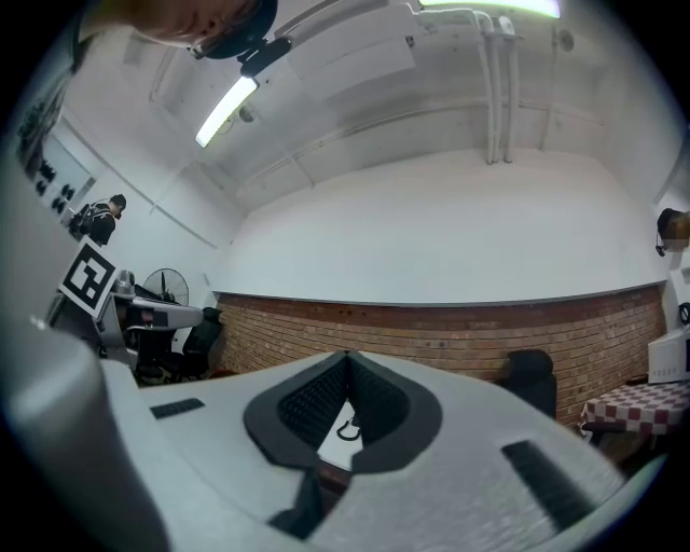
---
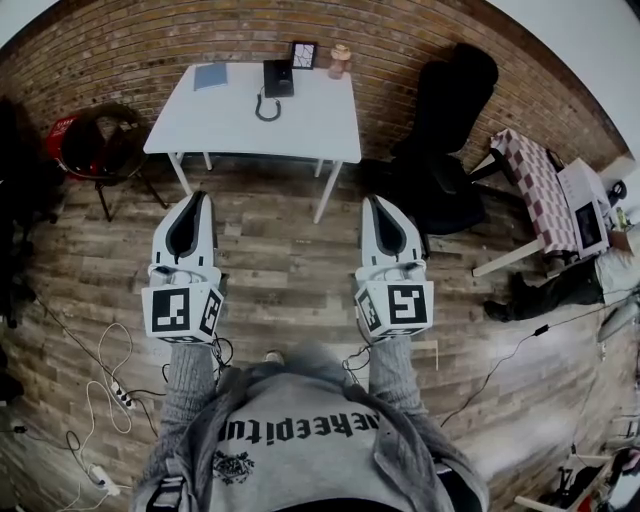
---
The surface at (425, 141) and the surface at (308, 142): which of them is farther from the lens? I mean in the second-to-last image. The surface at (308, 142) lies farther out.
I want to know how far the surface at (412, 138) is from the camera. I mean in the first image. Depth: 1.38 metres.
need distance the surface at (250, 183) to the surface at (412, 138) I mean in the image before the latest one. I get 2.55 metres.
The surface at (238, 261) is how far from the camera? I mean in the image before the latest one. Estimated at 2.20 metres.
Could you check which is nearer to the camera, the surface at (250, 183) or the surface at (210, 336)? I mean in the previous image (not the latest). The surface at (210, 336), it seems.
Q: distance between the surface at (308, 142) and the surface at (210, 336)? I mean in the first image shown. About 2.70 metres apart.
